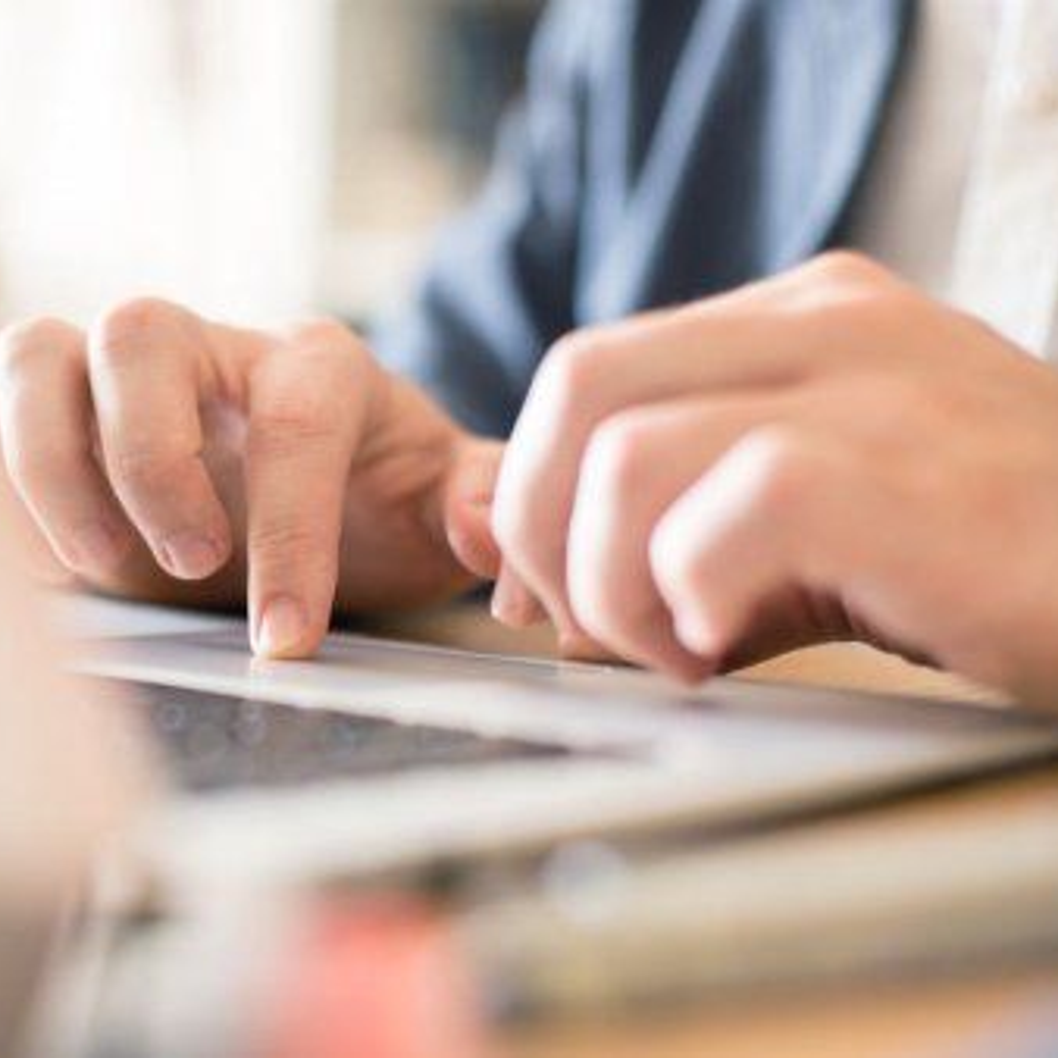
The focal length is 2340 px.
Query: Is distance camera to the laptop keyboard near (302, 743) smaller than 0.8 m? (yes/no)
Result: yes
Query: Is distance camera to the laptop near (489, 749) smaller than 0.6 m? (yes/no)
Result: yes
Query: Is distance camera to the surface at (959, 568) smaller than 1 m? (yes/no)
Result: yes
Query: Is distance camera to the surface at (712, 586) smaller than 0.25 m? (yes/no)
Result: no
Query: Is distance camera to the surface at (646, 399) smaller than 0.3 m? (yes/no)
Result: no
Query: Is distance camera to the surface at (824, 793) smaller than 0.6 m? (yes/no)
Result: yes
